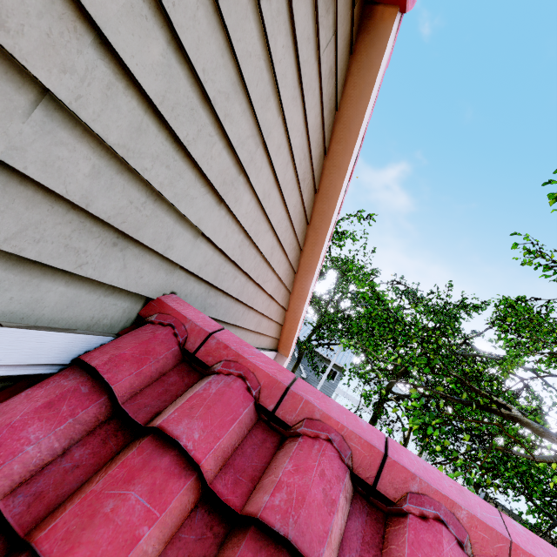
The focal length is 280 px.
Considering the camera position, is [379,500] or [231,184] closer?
[379,500]

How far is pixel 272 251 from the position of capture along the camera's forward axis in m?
2.92

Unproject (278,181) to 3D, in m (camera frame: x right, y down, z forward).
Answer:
(0.00, -0.81, 2.31)

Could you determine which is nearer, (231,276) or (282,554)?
(282,554)

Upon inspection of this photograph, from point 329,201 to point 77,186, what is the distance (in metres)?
2.60

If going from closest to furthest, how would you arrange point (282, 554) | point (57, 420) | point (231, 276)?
point (282, 554)
point (57, 420)
point (231, 276)

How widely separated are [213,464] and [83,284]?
3.09ft

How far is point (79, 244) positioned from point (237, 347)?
876 millimetres

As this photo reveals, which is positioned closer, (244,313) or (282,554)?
(282,554)

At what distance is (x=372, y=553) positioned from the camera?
1.03 meters

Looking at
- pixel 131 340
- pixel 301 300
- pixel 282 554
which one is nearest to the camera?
pixel 282 554

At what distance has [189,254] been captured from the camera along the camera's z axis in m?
1.76

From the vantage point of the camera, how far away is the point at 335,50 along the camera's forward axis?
6.96 feet

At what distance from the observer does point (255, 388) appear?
1.39 metres

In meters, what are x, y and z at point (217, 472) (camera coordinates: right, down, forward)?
(-0.24, 0.76, 1.09)

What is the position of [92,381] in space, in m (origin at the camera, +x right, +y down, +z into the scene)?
(-0.80, 0.44, 1.20)

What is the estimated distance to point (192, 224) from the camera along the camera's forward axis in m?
1.67

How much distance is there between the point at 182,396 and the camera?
1311mm

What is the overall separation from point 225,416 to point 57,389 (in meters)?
0.69

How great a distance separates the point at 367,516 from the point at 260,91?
2159 mm

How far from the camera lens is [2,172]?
83 cm

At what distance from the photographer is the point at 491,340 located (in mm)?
10711

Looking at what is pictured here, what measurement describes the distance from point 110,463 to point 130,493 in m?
0.18
